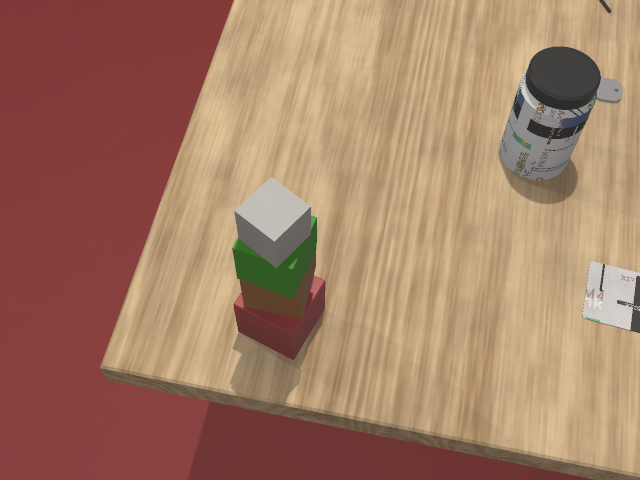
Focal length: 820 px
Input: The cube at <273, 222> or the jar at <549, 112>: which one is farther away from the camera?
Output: The jar
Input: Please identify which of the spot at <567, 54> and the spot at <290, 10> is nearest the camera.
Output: The spot at <567, 54>
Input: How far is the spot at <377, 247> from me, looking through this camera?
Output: Roughly 687 mm
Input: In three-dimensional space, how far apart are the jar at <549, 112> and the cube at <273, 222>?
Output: Roughly 267 mm
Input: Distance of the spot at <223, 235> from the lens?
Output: Roughly 691 mm
